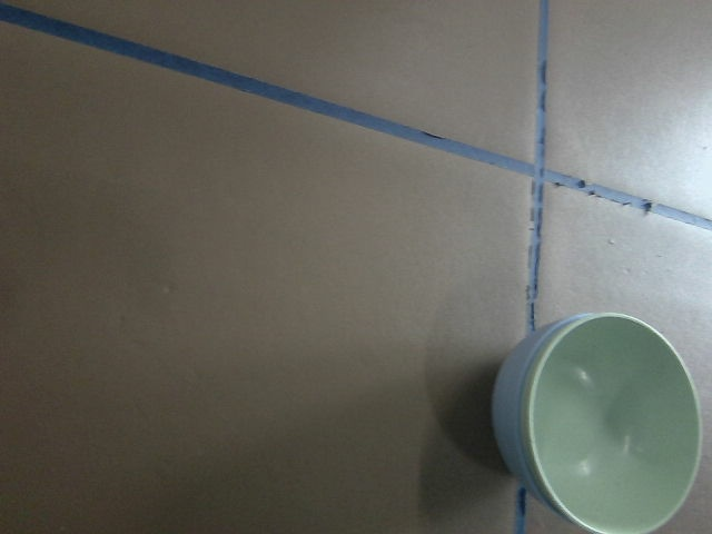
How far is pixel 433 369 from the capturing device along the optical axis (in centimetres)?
35.2

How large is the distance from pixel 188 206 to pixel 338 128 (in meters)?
0.11

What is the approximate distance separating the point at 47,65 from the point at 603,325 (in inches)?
14.38

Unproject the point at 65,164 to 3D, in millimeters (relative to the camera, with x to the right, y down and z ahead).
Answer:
(-157, -57, 278)

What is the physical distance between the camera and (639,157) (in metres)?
0.45

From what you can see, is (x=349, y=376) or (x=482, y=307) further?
(x=482, y=307)

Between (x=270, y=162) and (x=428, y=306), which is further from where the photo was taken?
(x=428, y=306)

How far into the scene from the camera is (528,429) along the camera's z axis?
288 mm

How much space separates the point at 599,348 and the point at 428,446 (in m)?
0.14

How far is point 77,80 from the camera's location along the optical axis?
0.934 feet

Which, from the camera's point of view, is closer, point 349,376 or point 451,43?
point 349,376

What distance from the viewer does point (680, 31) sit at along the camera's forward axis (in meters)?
0.50

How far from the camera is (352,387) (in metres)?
0.33

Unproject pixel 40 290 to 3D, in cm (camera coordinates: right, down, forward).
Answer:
(-16.3, 1.1, 26.7)

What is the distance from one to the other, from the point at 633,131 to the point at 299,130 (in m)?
0.31

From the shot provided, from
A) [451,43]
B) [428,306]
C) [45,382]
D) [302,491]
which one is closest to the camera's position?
[45,382]

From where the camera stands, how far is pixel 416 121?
369 mm

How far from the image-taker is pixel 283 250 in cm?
32.1

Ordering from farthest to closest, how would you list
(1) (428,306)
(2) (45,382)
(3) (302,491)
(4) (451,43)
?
(4) (451,43)
(1) (428,306)
(3) (302,491)
(2) (45,382)

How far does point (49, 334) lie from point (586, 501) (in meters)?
0.34

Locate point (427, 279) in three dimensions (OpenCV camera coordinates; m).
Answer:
(0.049, 0.007, 0.358)

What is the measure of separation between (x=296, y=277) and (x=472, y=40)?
0.760ft

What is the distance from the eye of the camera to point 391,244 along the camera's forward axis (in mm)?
351
